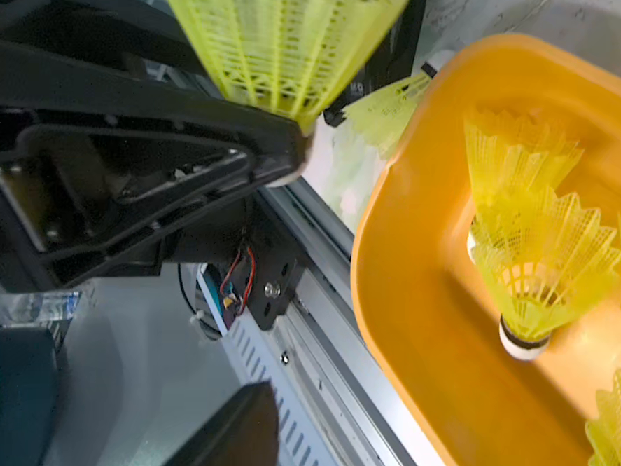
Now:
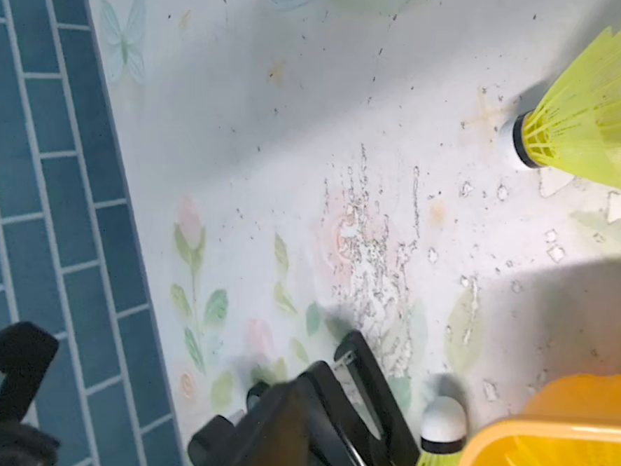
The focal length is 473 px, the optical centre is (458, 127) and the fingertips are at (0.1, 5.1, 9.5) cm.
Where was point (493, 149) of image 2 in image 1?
out of view
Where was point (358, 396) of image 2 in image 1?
[395, 18]
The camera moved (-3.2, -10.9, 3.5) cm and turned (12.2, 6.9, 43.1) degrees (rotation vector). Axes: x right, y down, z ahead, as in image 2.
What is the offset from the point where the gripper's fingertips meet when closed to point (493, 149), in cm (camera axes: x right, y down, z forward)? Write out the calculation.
Match in image 1: out of view, so can't triangulate
Depth: about 26.3 cm
Right of the camera = (x - centre x) * depth / focal length = (493 - 458) * 26.3 / 473 = 1.9 cm
Down from the camera = (y - centre y) * depth / focal length = (149 - 127) * 26.3 / 473 = 1.2 cm
Offset = (right, down, depth) - fingertips = (1.9, 1.2, 26.3) - (0.1, 5.1, 9.5) = (1.8, -3.9, 16.8) cm
Between the fingers? no
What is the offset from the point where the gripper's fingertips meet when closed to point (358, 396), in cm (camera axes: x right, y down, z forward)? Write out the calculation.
Match in image 1: (395, 18)
Lens distortion: small, but non-square pixels can throw off triangulation
Depth: about 31.1 cm
Right of the camera: about -6.6 cm
Down from the camera: about 16.5 cm
Offset = (right, down, depth) - fingertips = (-6.6, 16.5, 31.1) - (0.1, 5.1, 9.5) = (-6.7, 11.4, 21.6) cm
Between the fingers? no
